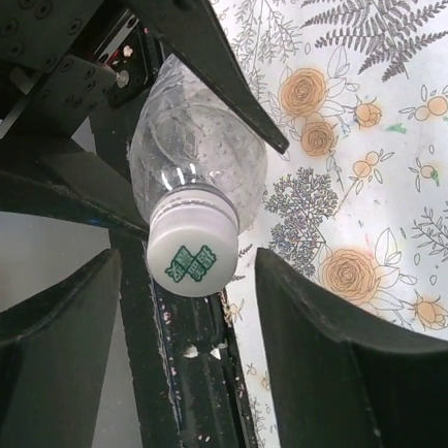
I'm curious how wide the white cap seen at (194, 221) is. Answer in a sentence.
The white cap seen at (194, 221) measures 2.8 cm across.

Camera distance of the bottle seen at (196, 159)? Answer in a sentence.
From the viewpoint of this photo, the bottle seen at (196, 159) is 15.1 cm away.

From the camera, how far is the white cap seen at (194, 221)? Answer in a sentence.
From where the picture was taken, the white cap seen at (194, 221) is about 12.4 cm away.

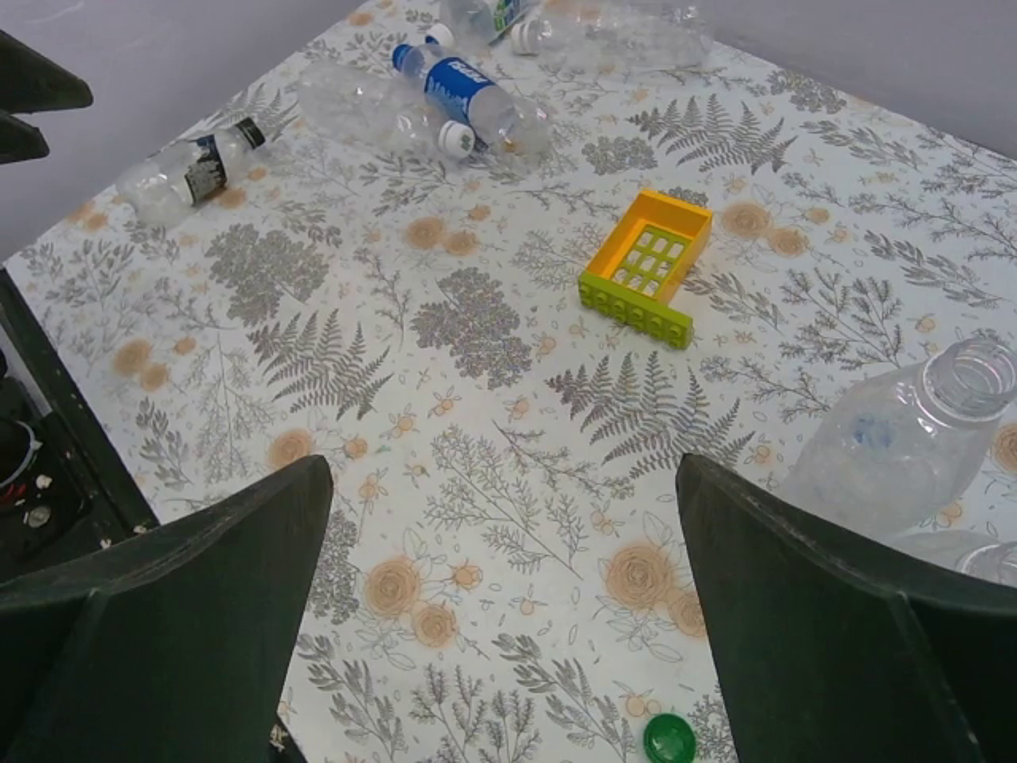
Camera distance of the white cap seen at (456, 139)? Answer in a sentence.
From the viewpoint of this photo, the white cap seen at (456, 139) is 58.6 cm away.

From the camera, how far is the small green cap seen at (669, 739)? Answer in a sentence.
From where the picture was taken, the small green cap seen at (669, 739) is about 36.1 cm away.

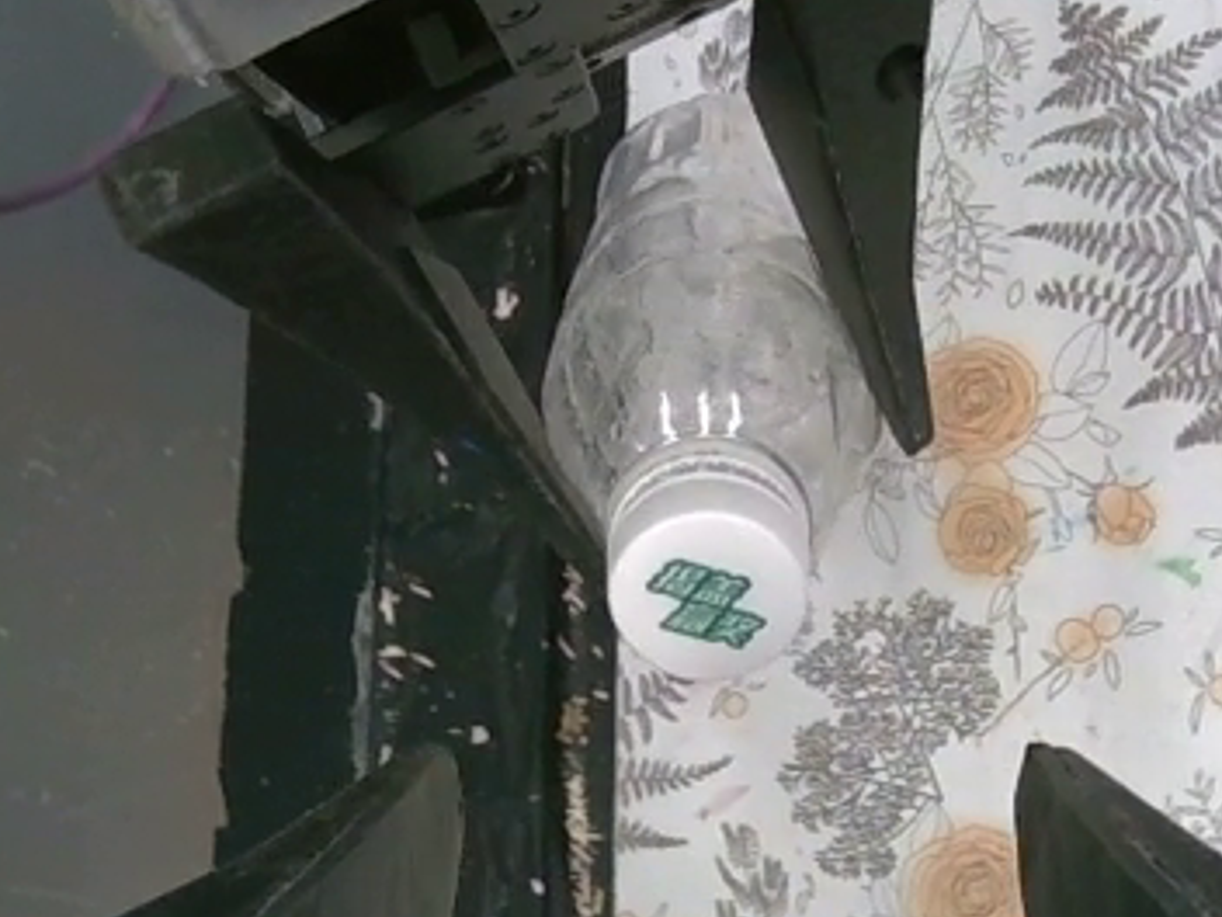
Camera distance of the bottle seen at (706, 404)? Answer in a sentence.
From the viewpoint of this photo, the bottle seen at (706, 404) is 22.0 cm away.

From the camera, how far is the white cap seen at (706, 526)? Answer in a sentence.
From where the picture was taken, the white cap seen at (706, 526) is about 19.2 cm away.

